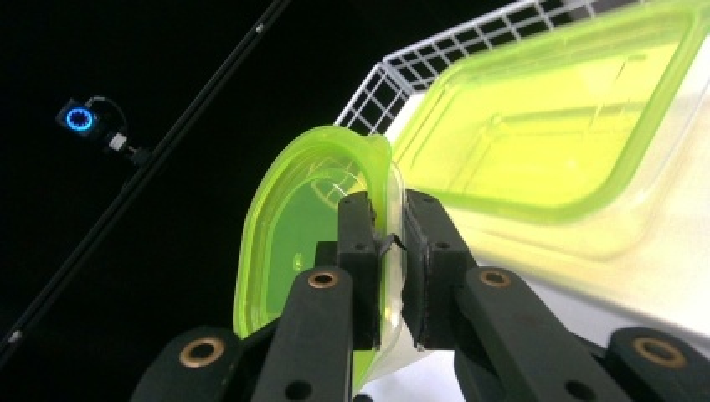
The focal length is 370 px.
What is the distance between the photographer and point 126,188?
1.004m

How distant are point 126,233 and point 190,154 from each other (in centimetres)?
28.4

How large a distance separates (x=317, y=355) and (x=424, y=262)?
0.036m

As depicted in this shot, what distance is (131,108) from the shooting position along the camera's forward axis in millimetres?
995

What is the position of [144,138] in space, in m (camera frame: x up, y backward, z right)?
(0.176, -1.021, -0.591)

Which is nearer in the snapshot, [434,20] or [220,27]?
[220,27]

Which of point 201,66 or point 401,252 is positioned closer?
point 401,252

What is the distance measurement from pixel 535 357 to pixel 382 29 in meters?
1.365

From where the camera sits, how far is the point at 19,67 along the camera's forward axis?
2.893 feet

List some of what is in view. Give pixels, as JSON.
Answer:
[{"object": "container", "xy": [553, 126]}]

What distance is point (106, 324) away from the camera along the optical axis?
1045 mm

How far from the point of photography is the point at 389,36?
50.50 inches

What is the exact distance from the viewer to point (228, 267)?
1186 millimetres

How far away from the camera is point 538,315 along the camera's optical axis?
63mm

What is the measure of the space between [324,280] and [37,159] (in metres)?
1.176

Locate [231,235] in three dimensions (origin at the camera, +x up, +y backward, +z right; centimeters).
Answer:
(-11.2, -117.1, -39.4)

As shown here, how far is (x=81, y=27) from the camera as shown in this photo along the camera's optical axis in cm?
91.7
